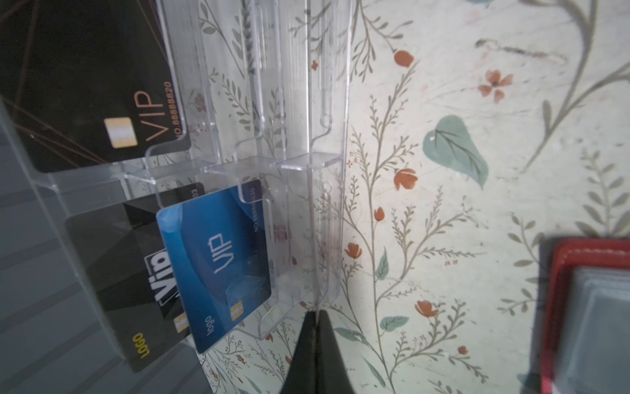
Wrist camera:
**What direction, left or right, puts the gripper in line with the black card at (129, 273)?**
Left

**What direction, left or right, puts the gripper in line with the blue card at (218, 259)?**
Left

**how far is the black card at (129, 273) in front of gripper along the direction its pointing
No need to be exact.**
1cm

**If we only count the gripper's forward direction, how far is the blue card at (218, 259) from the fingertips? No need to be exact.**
3cm

